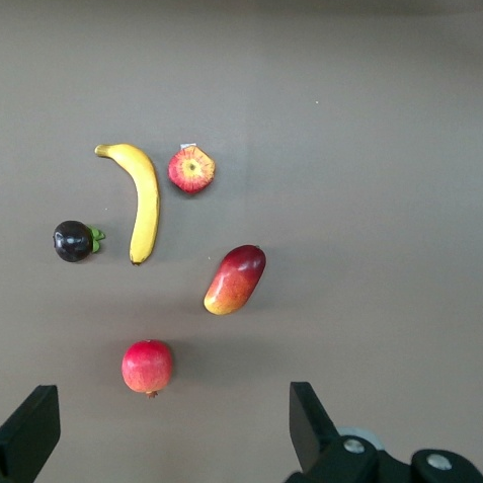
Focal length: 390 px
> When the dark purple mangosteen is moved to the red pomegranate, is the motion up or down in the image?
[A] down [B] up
A
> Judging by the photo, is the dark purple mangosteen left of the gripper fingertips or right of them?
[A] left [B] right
A
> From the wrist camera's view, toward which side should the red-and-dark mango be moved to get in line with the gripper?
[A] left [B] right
A
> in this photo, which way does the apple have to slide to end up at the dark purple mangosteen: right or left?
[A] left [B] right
A
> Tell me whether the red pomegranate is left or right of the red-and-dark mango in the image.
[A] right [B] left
B
